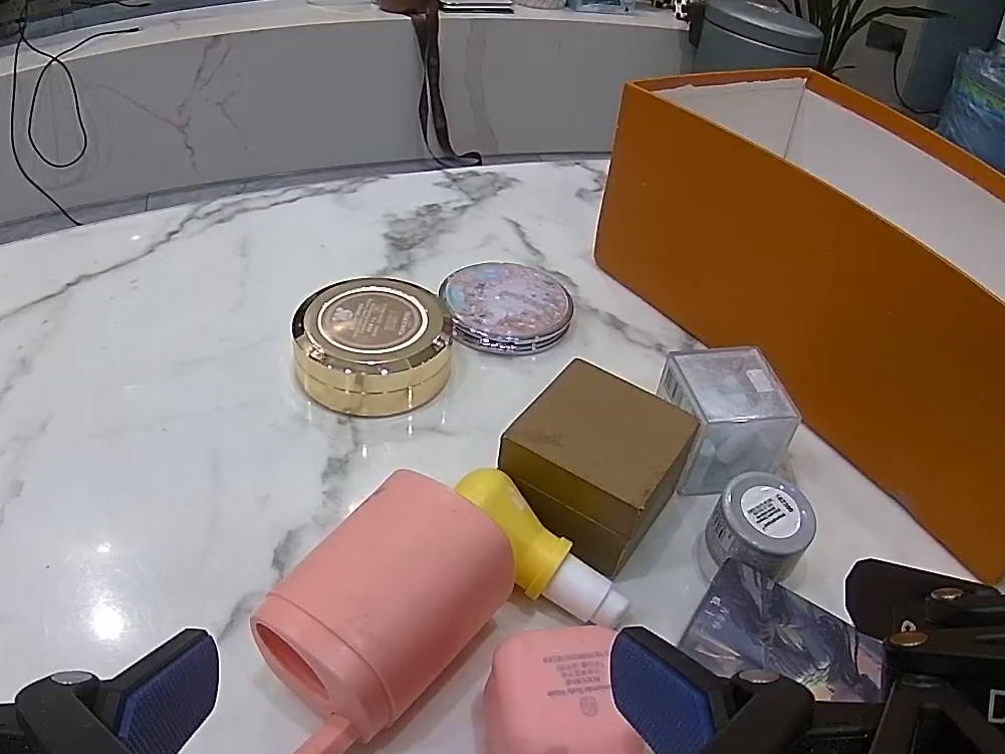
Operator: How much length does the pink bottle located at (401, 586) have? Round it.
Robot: Approx. 8 cm.
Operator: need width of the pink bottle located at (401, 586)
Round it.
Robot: Approx. 5 cm.
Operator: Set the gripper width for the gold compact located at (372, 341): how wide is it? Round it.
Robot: Approx. 7 cm.
